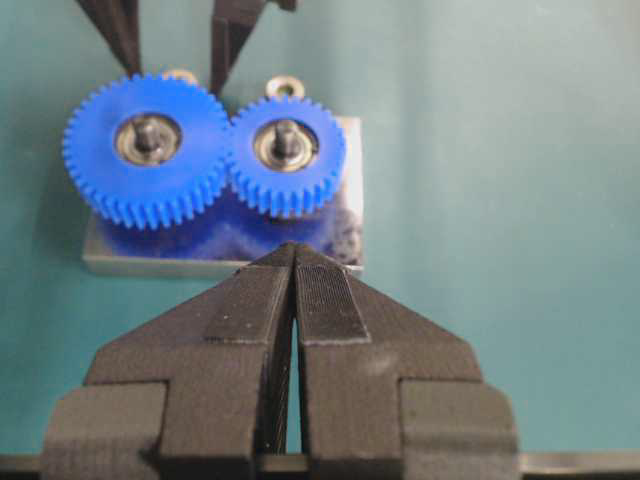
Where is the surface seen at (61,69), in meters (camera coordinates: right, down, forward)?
(-0.166, -0.112, 0.427)

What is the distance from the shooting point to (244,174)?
319 millimetres

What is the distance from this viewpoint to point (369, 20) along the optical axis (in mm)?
459

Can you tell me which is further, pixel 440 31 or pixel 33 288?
pixel 440 31

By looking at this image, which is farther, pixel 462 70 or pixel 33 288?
pixel 462 70

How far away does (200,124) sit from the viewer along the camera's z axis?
33.2 centimetres

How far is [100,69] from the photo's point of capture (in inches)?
16.84

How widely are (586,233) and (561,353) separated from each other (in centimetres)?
8.1

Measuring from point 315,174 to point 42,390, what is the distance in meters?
0.180

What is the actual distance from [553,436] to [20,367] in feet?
0.923

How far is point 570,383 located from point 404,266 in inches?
4.30

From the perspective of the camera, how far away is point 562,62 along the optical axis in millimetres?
449

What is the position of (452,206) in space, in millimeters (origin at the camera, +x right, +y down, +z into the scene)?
(88, -18, 390)

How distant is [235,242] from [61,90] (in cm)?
17.1

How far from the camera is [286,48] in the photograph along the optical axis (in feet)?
1.456

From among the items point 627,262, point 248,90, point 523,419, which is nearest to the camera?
point 523,419

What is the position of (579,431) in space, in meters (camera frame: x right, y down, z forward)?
(0.142, 0.102, 0.331)

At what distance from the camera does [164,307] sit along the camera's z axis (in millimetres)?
353

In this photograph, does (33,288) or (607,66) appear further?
(607,66)

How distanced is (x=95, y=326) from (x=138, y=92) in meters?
0.129

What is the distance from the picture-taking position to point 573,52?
45.4 cm

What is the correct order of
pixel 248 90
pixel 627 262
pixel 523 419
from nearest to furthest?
pixel 523 419, pixel 627 262, pixel 248 90

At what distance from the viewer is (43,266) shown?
361 mm
